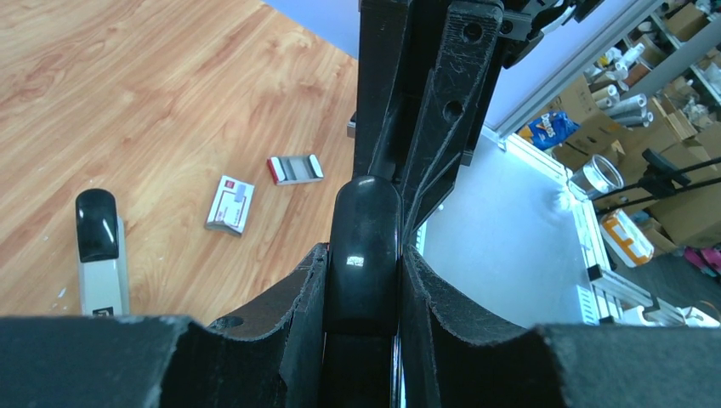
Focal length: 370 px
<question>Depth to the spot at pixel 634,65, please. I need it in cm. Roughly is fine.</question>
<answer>299 cm</answer>
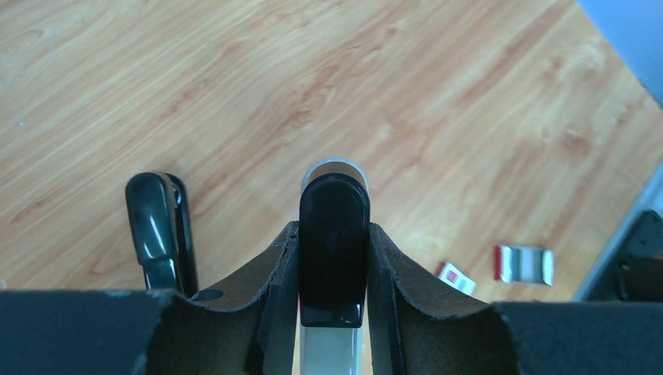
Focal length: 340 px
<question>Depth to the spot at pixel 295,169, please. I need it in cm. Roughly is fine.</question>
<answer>32 cm</answer>
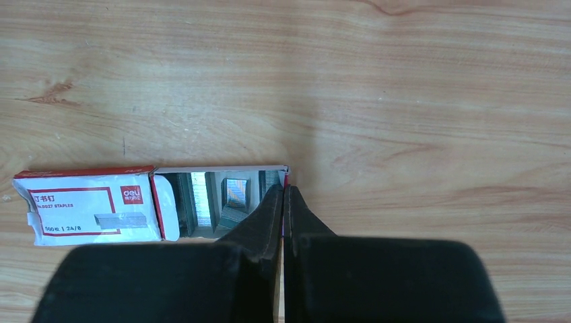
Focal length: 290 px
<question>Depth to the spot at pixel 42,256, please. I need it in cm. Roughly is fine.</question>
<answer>17 cm</answer>
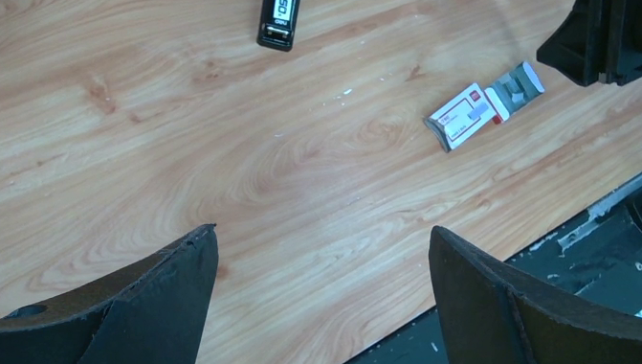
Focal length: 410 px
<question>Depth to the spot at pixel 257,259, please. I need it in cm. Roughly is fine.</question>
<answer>34 cm</answer>
